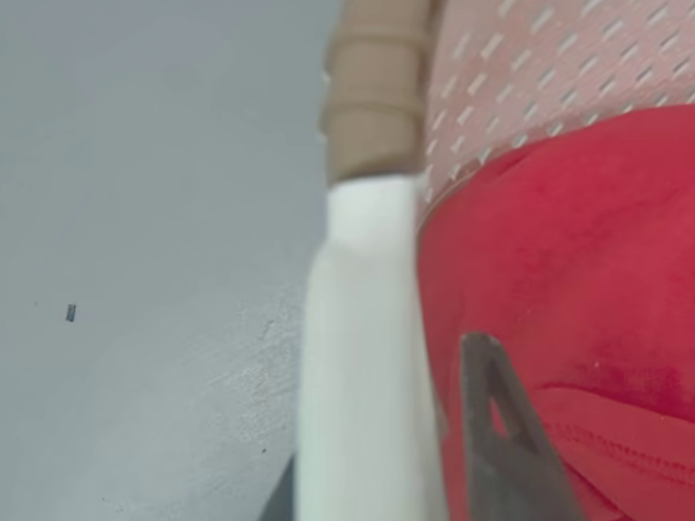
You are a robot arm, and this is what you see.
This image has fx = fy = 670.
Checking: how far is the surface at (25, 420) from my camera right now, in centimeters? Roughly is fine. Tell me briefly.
Around 39 cm.
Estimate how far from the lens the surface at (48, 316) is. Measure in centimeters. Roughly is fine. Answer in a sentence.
It's about 41 cm away.
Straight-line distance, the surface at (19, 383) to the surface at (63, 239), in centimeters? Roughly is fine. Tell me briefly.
Approximately 8 cm.
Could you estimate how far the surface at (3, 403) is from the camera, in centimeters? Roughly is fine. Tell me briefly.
Approximately 39 cm.
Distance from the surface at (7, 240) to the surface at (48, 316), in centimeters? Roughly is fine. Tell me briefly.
5 cm or so.
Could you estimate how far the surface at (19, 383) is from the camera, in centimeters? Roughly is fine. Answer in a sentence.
It's about 40 cm away.
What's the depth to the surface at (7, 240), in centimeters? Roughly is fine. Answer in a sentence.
The camera is 42 cm from the surface at (7, 240).
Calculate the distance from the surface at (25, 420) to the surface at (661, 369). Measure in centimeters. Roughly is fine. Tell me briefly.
Around 34 cm, point to point.
